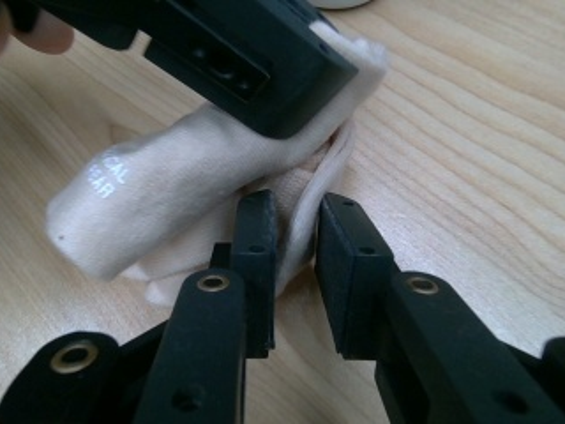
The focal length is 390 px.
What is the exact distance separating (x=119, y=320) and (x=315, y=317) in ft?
0.185

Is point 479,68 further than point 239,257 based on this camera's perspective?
Yes

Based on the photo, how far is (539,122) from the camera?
136 mm

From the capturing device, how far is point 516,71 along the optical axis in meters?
0.148

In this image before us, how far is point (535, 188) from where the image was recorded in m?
0.125

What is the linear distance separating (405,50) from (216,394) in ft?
0.497

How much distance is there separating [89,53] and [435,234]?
0.504 ft

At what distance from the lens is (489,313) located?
4.24 inches

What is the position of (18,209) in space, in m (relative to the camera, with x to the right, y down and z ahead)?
(-0.090, -0.001, 0.126)

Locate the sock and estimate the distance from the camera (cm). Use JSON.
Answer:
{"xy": [147, 204], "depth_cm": 8.1}

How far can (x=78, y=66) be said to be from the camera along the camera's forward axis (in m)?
0.155

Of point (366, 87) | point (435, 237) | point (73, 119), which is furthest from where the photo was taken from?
point (73, 119)

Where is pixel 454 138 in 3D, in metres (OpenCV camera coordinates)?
(0.059, -0.025, 0.134)

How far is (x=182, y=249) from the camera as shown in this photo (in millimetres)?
95

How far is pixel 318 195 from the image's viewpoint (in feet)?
0.313

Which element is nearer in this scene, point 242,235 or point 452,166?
point 242,235

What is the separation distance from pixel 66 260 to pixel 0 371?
35 mm

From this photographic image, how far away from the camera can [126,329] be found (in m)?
0.106
